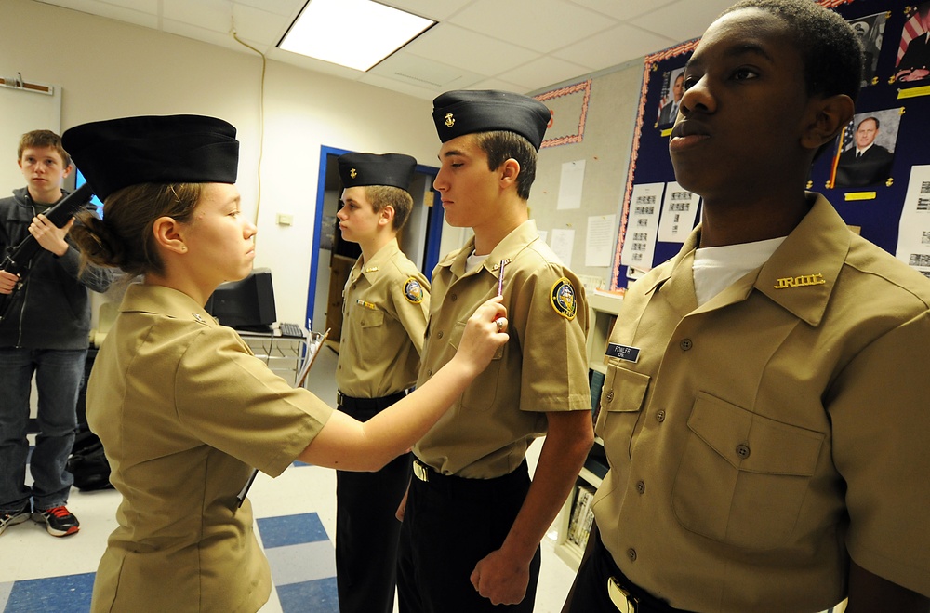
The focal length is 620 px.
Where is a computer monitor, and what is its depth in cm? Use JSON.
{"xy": [245, 302], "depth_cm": 310.2}
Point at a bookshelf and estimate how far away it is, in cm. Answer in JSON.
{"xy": [597, 458], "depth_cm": 225.5}
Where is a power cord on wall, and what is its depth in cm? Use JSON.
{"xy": [259, 113], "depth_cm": 343.9}
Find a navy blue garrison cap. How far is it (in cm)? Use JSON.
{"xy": [154, 151], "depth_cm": 104.8}
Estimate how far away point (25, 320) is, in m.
2.03
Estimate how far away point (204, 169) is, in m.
1.08
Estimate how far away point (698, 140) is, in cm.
90.5
